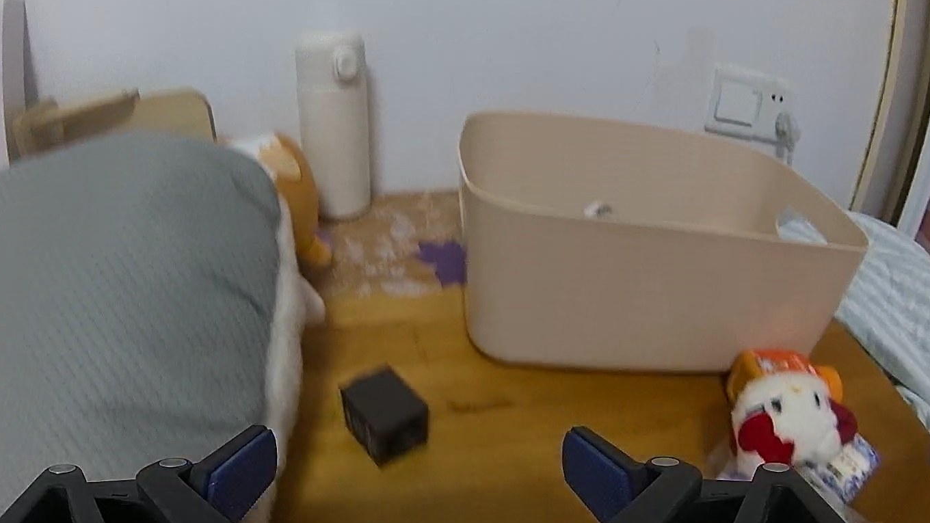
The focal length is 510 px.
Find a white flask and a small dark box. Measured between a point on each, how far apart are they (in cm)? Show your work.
White flask: pixel (333, 128), depth ≈ 43.9 cm
Small dark box: pixel (384, 413), depth ≈ 25.8 cm
Difference in the image plane ≈ 22.8 cm
Depth difference = 43.9 − 25.8 = 18.1 cm
Distance = √(difference in the image plane² + depth difference²) = √(22.8² + 18.1²) = 29.1 cm
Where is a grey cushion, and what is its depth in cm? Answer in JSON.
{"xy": [73, 314], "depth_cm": 18.1}
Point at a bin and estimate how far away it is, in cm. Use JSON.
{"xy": [647, 302], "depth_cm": 27.5}
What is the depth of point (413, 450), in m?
0.277
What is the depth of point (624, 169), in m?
0.424
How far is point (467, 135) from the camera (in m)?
0.373
